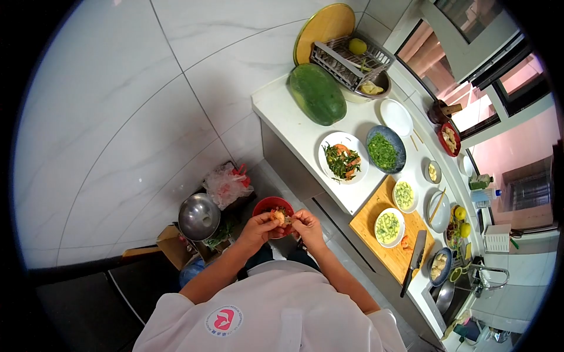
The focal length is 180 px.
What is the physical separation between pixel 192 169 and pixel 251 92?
1.758 feet

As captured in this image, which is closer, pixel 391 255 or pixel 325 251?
pixel 325 251

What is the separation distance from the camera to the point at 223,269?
375 mm

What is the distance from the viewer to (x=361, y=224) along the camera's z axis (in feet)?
1.987

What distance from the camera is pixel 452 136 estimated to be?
0.587m

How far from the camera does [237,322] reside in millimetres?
171

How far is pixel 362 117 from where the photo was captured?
0.705m

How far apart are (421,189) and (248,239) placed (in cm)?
79.4

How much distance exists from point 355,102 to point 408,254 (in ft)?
2.354

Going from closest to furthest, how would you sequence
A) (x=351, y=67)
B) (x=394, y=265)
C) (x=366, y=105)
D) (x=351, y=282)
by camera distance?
(x=351, y=282)
(x=351, y=67)
(x=394, y=265)
(x=366, y=105)

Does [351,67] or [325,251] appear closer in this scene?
[325,251]

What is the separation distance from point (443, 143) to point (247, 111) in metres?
0.924

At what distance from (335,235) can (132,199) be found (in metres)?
1.409

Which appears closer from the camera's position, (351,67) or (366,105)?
(351,67)

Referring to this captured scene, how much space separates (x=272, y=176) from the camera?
4.963 ft

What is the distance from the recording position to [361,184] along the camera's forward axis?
64.0 cm

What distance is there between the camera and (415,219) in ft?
2.116

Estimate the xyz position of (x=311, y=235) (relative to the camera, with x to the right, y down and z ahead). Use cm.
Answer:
(5.2, 12.6, 43.4)

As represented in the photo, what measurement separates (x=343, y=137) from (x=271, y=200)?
74.6 cm

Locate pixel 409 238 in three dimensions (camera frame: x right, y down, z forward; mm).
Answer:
(514, 233, 625)

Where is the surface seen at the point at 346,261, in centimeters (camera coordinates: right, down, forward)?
(52.1, 70.9, 150.0)

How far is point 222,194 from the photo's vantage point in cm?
87.7

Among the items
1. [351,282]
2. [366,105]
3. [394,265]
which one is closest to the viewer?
[351,282]
